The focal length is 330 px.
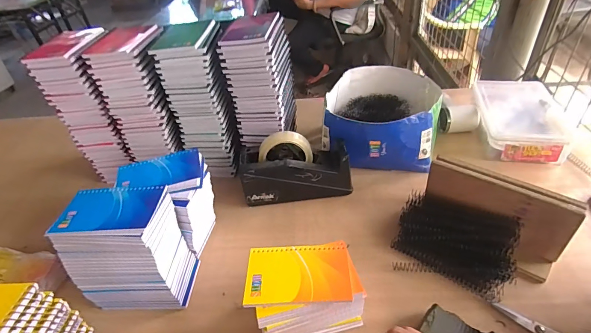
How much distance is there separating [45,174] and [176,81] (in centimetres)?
51.8

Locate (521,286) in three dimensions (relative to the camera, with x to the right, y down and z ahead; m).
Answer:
(0.333, 0.176, 0.490)

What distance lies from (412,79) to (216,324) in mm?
640

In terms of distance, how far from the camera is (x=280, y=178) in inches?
24.58

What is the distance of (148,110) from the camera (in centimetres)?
64.4

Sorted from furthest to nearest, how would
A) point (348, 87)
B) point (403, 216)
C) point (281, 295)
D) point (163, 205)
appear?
point (348, 87)
point (403, 216)
point (163, 205)
point (281, 295)

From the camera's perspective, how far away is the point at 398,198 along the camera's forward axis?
650mm

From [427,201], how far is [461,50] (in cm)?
115.5

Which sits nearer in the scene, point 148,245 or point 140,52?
point 148,245

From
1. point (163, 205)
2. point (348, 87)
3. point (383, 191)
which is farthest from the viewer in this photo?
point (348, 87)

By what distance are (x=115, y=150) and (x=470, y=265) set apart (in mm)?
713

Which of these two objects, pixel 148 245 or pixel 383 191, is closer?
pixel 148 245

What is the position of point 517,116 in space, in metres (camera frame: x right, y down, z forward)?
(0.531, -0.120, 0.796)

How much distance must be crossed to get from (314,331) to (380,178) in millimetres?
352

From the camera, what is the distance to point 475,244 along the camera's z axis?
51.0 centimetres

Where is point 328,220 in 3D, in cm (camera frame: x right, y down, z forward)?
(6.1, 10.1, 62.6)

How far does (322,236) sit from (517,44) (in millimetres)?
806

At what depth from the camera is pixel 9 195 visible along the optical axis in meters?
0.808

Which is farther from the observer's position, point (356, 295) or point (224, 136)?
point (224, 136)

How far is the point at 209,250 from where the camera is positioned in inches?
23.46

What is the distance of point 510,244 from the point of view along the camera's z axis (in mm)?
503

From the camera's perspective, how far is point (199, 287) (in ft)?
1.765

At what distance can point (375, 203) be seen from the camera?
648 mm
